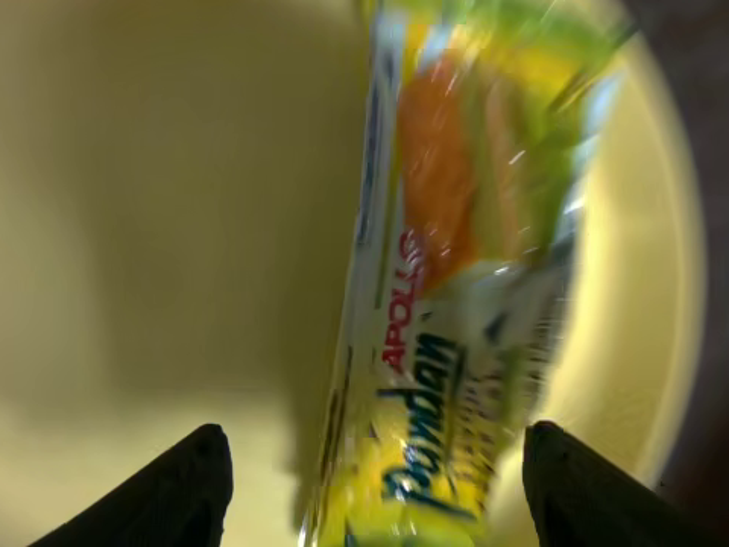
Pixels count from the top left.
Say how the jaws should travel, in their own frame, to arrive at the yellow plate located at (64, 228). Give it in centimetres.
left 6.9, up 3.3, forward 3.3

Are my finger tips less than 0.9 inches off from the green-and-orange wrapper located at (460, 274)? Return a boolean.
false

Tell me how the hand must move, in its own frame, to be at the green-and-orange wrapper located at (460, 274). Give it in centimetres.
right 2.1, up 2.1, forward 3.3

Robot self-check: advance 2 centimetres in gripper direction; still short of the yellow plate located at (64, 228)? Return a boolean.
true

